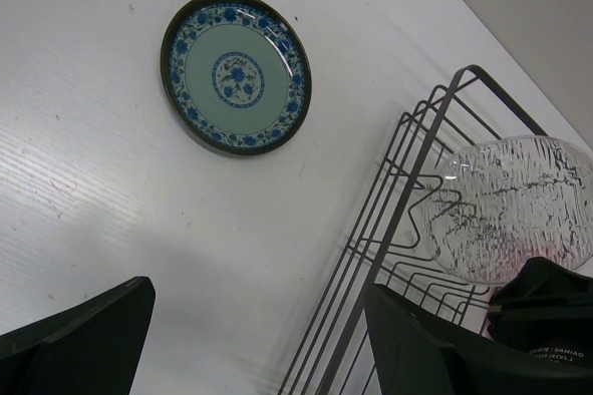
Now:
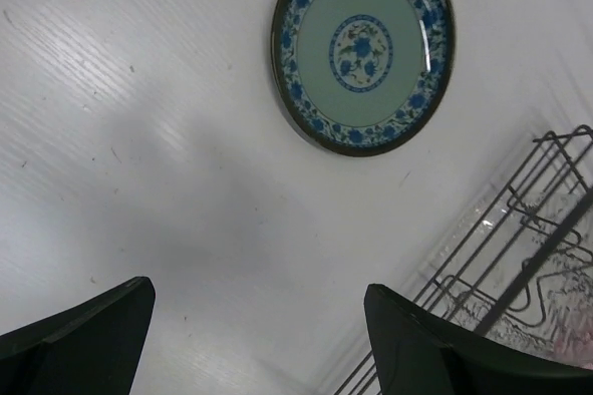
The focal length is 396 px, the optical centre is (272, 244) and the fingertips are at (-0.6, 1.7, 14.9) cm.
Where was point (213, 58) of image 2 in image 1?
[122, 100]
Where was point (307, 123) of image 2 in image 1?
[207, 136]
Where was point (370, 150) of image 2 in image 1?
[264, 149]
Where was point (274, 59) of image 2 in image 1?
[168, 92]
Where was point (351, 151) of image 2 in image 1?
[249, 152]
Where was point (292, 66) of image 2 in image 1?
[185, 96]
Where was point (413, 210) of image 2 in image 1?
[315, 192]
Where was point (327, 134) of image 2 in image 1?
[226, 142]
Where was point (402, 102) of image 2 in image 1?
[281, 110]
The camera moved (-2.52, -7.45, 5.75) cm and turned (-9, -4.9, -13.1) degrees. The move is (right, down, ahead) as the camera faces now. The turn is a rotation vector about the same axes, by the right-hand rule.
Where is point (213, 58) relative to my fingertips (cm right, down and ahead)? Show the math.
Same point in image 1: (122, 100)
Lens distortion: small
Corrected for the turn = (122, 100) rotated by (9, 4.9, 13.1) degrees = (194, 1)
Parallax in y = 1 - 58 = -57 px
Pixels from centre = 1 - 244 = -243 px
Depth = (focal length * move down - pixels from centre * move ahead) / parallax = (396 * (-7.45) - (-243) * 5.75) / (-57) = (-2950.2 - (-1397.25)) / (-57) = -1552.95 / (-57) = 27.2 cm
Right of the camera = (x - centre x) * depth / focal length = (213 - 272) * 27.2 / 396 = -4.1 cm
Down from the camera = (y - centre y) * depth / focal length = (58 - 244) * 27.2 / 396 = -12.8 cm
Offset = (right, down, depth) - fingertips = (-4.1, -12.8, 27.2) - (-0.6, 1.7, 14.9) = (-3.5, -14.5, 12.3) cm
Between the fingers? no
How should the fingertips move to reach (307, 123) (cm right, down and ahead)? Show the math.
Same point in image 1: (207, 136)
Lens distortion: small
Corrected for the turn = (207, 136) rotated by (9, 4.9, 13.1) degrees = (273, 58)
Parallax in y = 58 - 123 = -65 px
Pixels from centre = 58 - 244 = -186 px
Depth = (focal length * move down - pixels from centre * move ahead) / parallax = (396 * (-7.45) - (-186) * 5.75) / (-65) = (-2950.2 - (-1069.5)) / (-65) = -1880.7 / (-65) = 28.9 cm
Right of the camera = (x - centre x) * depth / focal length = (307 - 272) * 28.9 / 396 = 2.6 cm
Down from the camera = (y - centre y) * depth / focal length = (123 - 244) * 28.9 / 396 = -8.8 cm
Offset = (right, down, depth) - fingertips = (2.6, -8.8, 28.9) - (-0.6, 1.7, 14.9) = (3.2, -10.5, 14.0) cm
Between the fingers? no
